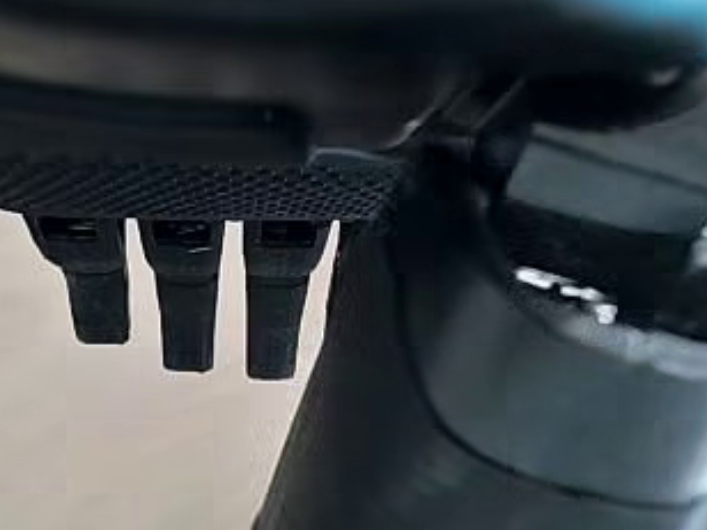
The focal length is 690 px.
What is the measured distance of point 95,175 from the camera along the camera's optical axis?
0.08 metres

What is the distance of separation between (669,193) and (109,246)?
0.09 meters

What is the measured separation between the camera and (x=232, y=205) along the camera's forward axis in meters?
0.08

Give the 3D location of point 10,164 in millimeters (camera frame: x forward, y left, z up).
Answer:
(69, 36, 11)

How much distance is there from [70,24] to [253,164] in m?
0.02

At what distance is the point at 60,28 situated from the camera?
0.161ft

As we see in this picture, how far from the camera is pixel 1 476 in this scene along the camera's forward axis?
396 mm

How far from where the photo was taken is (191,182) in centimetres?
7.9

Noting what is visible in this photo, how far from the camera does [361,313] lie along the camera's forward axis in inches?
2.68

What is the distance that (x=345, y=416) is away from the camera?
0.231 feet

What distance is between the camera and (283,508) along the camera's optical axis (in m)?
0.08

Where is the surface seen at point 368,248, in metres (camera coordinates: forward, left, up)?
(0.068, -0.001, 0.001)

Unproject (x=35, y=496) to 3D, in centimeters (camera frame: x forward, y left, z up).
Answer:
(43.4, 21.5, -15.7)

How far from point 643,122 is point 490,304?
17 millimetres

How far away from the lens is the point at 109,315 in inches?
5.74

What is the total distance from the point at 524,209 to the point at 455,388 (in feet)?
0.05

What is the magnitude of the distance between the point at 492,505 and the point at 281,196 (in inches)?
1.55
